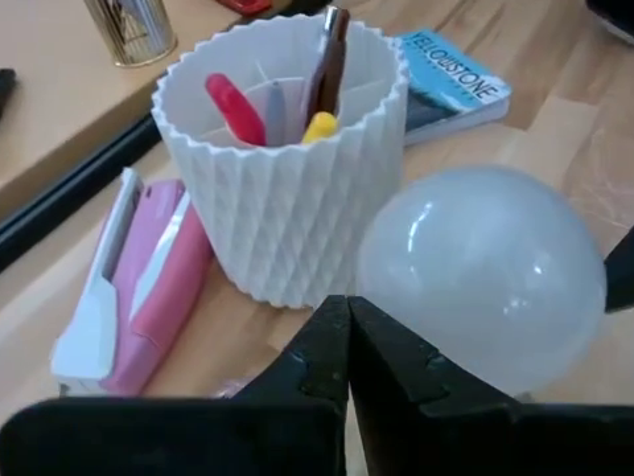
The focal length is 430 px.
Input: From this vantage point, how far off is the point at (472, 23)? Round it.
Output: 18 inches, roughly.
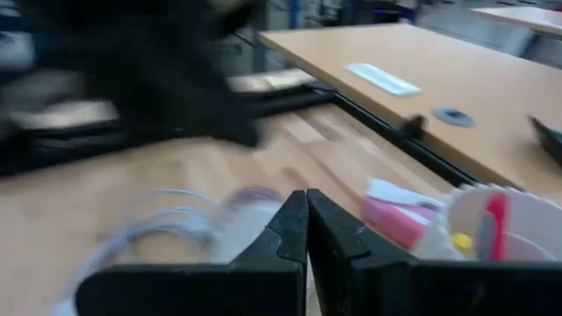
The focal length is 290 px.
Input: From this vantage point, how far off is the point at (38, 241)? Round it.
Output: 11 inches, roughly.
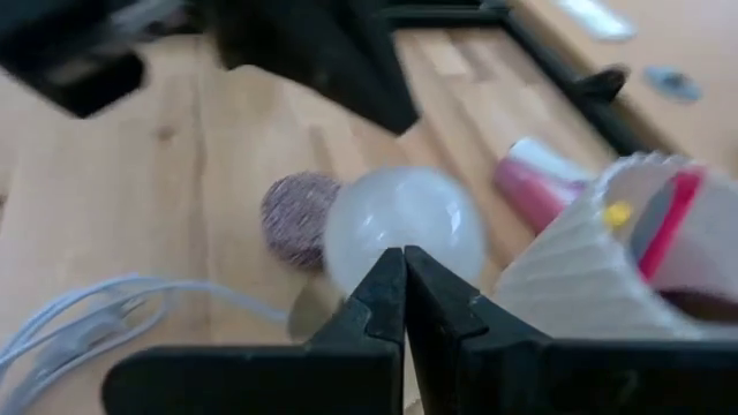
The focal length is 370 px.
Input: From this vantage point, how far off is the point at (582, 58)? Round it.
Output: 20 inches, roughly.
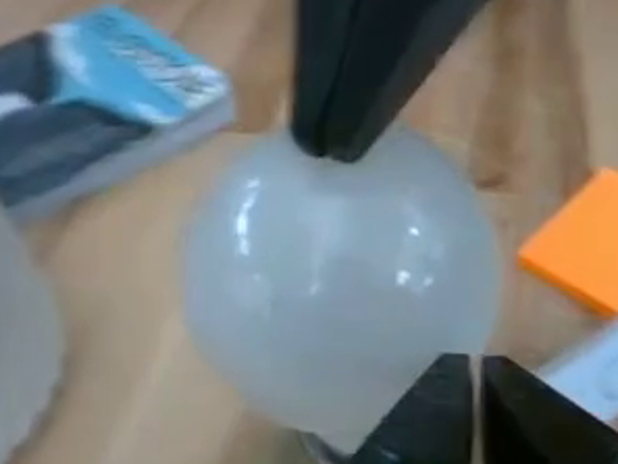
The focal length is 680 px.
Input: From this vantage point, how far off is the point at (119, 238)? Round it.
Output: 12 inches, roughly.
